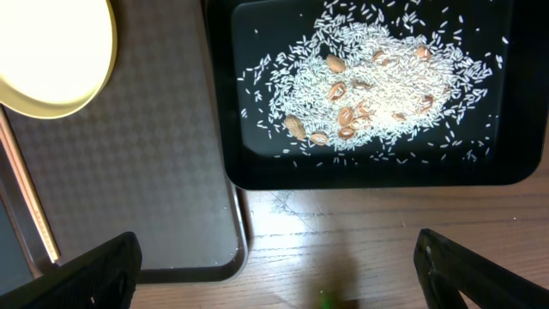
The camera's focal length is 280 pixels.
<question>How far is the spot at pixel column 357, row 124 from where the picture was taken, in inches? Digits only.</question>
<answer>10.9</answer>
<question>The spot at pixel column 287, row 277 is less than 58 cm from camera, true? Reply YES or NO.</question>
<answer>YES.</answer>
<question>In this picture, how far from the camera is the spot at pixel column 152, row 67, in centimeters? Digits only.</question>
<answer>29.4</answer>
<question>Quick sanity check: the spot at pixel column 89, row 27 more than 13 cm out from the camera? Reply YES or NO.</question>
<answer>YES.</answer>
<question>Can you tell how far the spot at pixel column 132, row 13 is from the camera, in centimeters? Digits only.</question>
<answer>28.2</answer>
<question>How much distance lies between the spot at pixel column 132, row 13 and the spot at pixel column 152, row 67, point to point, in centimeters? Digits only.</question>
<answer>5.6</answer>
